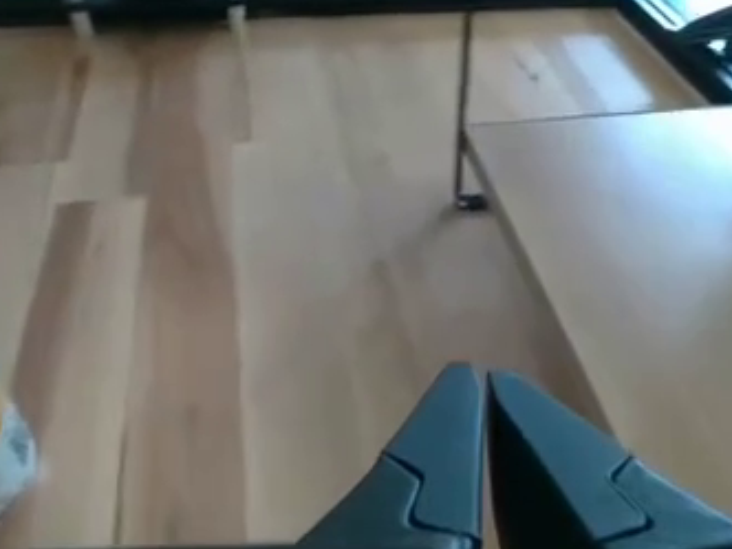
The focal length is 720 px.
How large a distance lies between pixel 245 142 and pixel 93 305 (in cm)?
14.3

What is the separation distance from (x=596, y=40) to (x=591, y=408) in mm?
392

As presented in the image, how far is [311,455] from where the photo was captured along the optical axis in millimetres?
267

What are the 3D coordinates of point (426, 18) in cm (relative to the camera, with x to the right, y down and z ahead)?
(4.9, -20.1, 56.1)

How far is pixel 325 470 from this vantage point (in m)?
0.26

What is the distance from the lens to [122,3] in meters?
0.52

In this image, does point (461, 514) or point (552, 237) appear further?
point (552, 237)

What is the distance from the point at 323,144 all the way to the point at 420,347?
0.17 meters

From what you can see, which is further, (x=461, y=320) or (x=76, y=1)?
(x=76, y=1)

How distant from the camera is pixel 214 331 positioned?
313mm

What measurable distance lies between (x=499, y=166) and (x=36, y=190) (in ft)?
0.79

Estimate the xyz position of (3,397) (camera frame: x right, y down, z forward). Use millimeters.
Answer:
(-116, 40, 241)

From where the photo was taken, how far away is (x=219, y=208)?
1.237 ft

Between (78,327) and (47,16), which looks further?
(47,16)

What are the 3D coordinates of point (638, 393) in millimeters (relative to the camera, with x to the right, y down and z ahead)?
(92, 40, 232)

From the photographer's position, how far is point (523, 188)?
1.040 feet

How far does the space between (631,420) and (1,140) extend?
0.37 meters

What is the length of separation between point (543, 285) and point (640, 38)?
1.190 feet

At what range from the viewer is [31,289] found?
13.06 inches

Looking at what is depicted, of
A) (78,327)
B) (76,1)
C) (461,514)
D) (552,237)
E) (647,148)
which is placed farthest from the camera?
(76,1)

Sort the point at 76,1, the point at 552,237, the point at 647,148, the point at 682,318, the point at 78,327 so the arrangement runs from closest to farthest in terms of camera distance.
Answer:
1. the point at 682,318
2. the point at 552,237
3. the point at 78,327
4. the point at 647,148
5. the point at 76,1

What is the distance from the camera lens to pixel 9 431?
24.4 centimetres

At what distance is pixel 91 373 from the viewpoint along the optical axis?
29.6 centimetres
